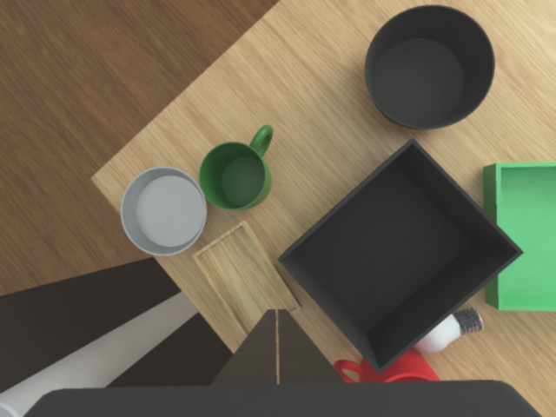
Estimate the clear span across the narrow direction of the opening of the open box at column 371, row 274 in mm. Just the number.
133
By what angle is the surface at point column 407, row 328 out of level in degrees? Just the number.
90
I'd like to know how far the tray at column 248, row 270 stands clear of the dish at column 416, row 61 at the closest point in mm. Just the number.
198
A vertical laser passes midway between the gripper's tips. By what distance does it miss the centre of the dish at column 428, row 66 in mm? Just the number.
239
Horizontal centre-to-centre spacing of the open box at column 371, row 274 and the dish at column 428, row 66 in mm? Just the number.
198
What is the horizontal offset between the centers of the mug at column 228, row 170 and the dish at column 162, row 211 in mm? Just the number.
104
